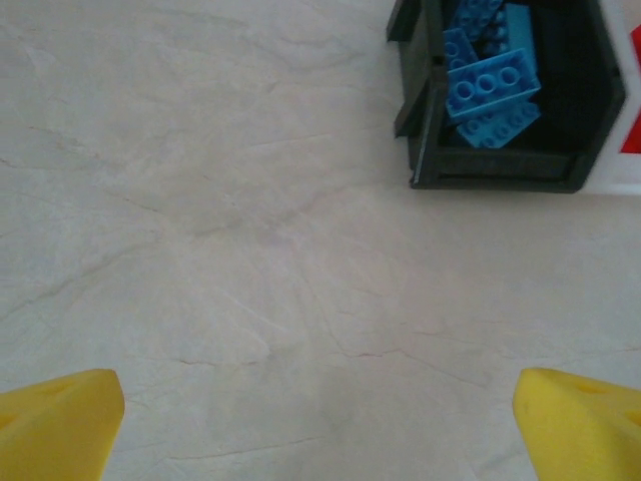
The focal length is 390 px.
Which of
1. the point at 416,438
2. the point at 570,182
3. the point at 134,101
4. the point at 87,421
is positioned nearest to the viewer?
the point at 87,421

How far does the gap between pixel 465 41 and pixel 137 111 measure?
0.252 m

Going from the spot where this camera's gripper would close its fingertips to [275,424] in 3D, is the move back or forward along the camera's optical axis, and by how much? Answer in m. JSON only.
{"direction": "forward", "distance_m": 0.141}

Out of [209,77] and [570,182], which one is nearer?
[570,182]

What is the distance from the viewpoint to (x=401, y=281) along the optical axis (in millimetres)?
267

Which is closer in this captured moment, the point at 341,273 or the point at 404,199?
the point at 341,273

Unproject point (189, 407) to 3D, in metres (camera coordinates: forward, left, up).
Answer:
(0.231, 0.074, -0.098)

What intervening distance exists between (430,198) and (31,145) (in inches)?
11.16

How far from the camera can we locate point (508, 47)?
297 mm

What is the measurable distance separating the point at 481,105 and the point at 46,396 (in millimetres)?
279

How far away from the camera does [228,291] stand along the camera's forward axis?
25.4 cm

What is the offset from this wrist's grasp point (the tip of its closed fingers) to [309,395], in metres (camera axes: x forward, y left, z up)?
(0.147, 0.004, -0.059)

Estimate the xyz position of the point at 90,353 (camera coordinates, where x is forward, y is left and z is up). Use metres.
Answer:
(0.234, 0.135, -0.067)

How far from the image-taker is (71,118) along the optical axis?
27.8cm

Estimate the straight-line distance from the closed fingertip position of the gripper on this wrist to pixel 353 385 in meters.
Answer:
0.162

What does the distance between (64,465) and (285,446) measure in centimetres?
17.8

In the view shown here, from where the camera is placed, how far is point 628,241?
0.293 meters

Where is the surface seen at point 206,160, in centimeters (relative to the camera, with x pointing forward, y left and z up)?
(27.9, 7.7, 5.7)

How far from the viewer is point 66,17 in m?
0.303

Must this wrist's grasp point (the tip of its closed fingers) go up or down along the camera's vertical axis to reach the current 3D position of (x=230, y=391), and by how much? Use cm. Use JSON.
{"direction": "down", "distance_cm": 5.5}

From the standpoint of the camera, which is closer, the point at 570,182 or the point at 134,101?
the point at 570,182

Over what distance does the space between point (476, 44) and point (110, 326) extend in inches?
13.66

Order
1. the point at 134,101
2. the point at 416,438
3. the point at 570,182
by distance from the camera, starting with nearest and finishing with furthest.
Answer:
1. the point at 416,438
2. the point at 570,182
3. the point at 134,101

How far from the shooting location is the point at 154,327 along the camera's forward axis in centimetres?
24.3

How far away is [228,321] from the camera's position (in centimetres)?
24.8

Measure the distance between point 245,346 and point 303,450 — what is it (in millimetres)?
70

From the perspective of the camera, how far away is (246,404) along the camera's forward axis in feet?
0.771
